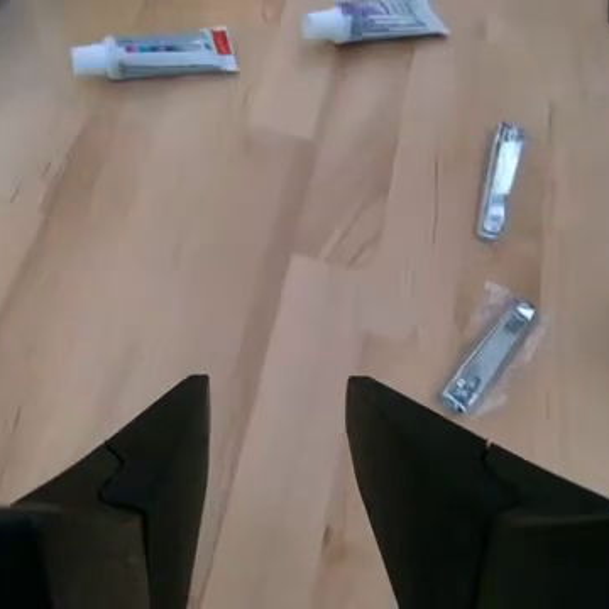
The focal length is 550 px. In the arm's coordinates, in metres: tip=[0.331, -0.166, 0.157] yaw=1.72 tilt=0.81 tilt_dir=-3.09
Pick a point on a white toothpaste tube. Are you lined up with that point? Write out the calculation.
White toothpaste tube: at (127, 58)
Going straight down, the gripper lands at: (220, 503)
Gap right in the image ~ -0.059 m
Gap up in the image ~ 0.248 m
Image right, in the arm's axes = (cos(yaw), sin(yaw)) = (cos(1.72), sin(1.72)) = (-0.149, 0.989)
Image up, in the arm's axes = (-sin(yaw), cos(yaw)) = (-0.989, -0.149)
Move = gap right * image right + gap up * image up = -0.059 * (-0.149, 0.989) + 0.248 * (-0.989, -0.149) = (-0.236, -0.095) m
Goal = tip + move = (0.331, -0.166) + (-0.236, -0.095) = (0.095, -0.261) m
Length of the move = sqrt((-0.236)**2 + (-0.095)**2) = 0.254 m
Lined up (within 0.02 m)? 0.254 >= 0.02, so no
